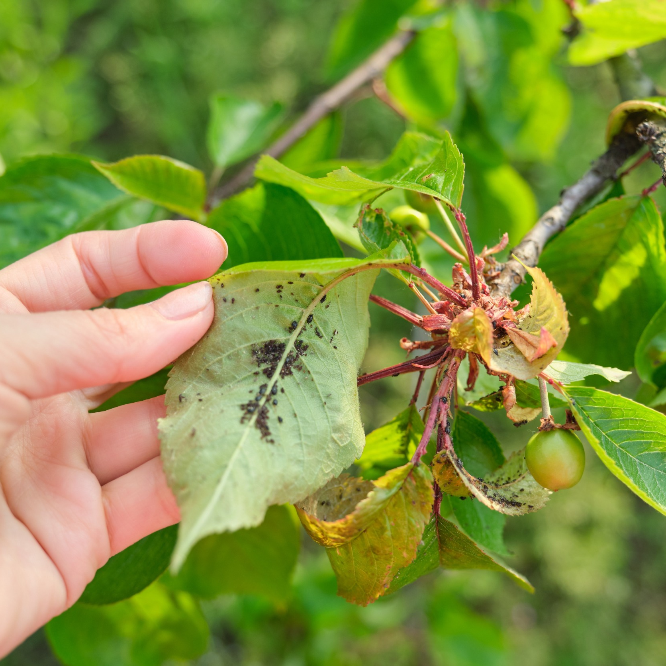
(1) How far apart, point to point, are the green leaf at (265, 393) and the yellowing leaf at (375, 531)?
(1) 1.6 inches
(2) 2.7 inches
Solution: 1
(2) How far apart, point to point, are the spot at (221, 501) and the green cherry fruit at (555, 458)?
(1) 2.0 inches
(2) 3.1 inches
(3) 5.1 inches
(4) 1.2 inches
Solution: 2
(3) How far apart, point to point, are the spot at (614, 327) and the spot at (596, 333)? In inches, please.
Solution: 0.2 inches.
(4) What's the range from the camera to the yellowing leaf at (375, 531)?
(1) 12.3 inches
(2) 6.2 inches
Solution: 2
